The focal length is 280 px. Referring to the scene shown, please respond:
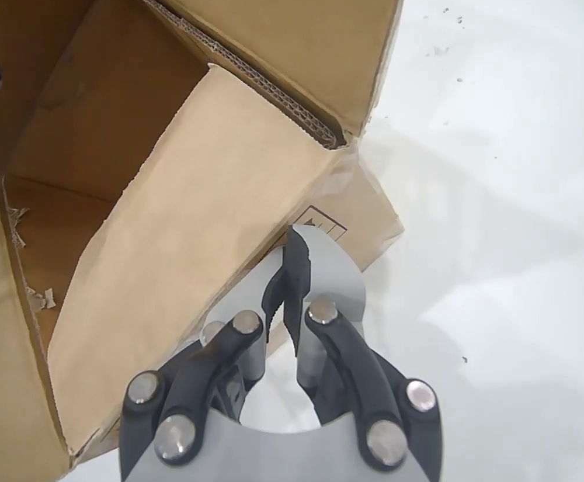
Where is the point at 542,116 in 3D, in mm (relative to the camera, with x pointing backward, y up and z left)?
(-194, 91, -182)

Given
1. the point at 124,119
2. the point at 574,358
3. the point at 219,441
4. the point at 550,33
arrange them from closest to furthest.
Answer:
1. the point at 219,441
2. the point at 574,358
3. the point at 550,33
4. the point at 124,119

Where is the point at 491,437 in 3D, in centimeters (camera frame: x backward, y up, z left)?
(-17.1, -12.8, -13.0)

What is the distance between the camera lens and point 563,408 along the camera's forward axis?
154mm

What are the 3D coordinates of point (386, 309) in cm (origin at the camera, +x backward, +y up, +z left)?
(-22.7, -5.6, -7.6)

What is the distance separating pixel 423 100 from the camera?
248 mm

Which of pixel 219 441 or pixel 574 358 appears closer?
pixel 219 441

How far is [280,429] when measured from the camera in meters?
0.256

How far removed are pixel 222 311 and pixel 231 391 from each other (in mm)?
24

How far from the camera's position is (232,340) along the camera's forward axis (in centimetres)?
7.9

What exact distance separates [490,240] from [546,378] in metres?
0.094

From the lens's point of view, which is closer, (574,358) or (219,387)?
(219,387)

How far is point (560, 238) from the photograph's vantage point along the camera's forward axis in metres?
0.175

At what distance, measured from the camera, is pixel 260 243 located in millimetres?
117

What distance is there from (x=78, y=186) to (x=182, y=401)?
0.299 m

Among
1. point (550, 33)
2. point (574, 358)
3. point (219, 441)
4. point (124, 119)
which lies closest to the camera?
point (219, 441)

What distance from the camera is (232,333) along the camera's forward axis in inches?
3.16

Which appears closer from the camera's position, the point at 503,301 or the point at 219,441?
the point at 219,441

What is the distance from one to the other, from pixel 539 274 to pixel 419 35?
0.239 metres

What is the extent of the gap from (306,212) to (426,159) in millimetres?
168

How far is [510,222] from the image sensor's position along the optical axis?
0.193 metres

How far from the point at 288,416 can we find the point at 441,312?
167 millimetres

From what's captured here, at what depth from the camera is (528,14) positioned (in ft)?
0.689
